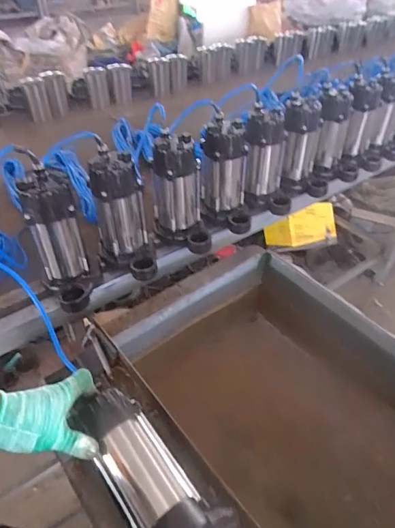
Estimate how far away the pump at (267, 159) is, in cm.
96.9
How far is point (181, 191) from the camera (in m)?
0.78
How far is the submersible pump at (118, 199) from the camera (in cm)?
79.5
